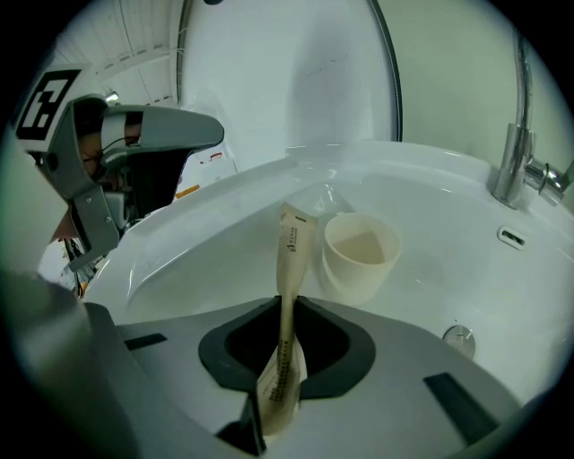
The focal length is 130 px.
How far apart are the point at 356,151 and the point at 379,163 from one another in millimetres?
61

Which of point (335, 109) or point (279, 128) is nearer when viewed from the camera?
point (335, 109)

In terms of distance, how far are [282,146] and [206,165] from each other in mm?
734

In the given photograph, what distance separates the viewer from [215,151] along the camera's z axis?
870 millimetres

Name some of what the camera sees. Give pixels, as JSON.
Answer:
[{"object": "long cream paper sachet", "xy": [290, 255]}]

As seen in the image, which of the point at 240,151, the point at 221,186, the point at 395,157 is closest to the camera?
the point at 395,157

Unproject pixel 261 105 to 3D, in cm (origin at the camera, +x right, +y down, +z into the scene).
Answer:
(-10.3, -47.6, 41.1)

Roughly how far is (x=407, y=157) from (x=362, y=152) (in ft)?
0.294

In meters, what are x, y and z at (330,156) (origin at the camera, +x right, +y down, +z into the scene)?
(0.104, -0.178, 0.303)

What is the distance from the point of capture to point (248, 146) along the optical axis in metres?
0.644

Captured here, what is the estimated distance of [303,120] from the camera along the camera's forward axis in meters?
0.324

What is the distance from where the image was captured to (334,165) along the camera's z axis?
0.298 m

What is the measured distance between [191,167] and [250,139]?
715 millimetres

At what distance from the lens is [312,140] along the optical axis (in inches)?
13.35

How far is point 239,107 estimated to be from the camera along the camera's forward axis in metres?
0.524

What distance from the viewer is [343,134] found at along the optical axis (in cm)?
26.6

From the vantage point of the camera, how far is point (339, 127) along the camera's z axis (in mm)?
264
